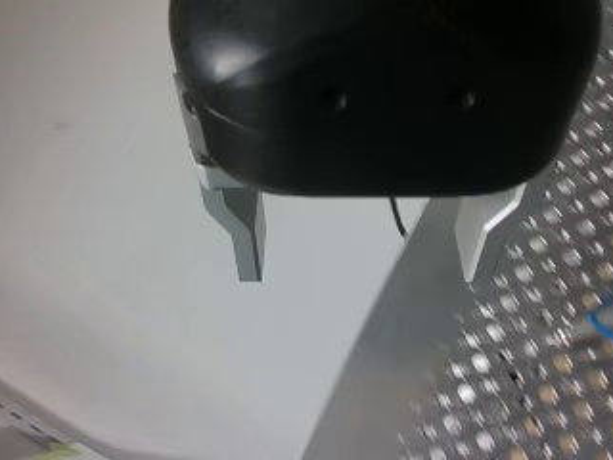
1. Which is nearer to the camera, would you say: the perforated metal table at (579, 173) or pixel (315, 240)? Tell me briefly.
The perforated metal table at (579, 173), by the look of it.
2. Say the depth of pixel (83, 353). Use cm. Tell me briefly.
109.6cm or so.
3. What's the depth to the plain pale wall at (69, 192)? Use cm. Tell me briefly.
Maybe 117.3cm.
4. Would you say pixel (96, 273) sits under 160cm away from the camera?
yes
5. Estimate how far from the lens pixel (290, 357) is. Use cm. Tell me briefly.
Maybe 102.9cm.
6. Along the viewing direction, how far away is pixel (112, 242)? Use cm. Tell me briefly.
Estimated at 113.1cm.
7. What's the range from the camera to pixel (236, 405)? Use cm. Tell me briefly.
Depth: 102.7cm.
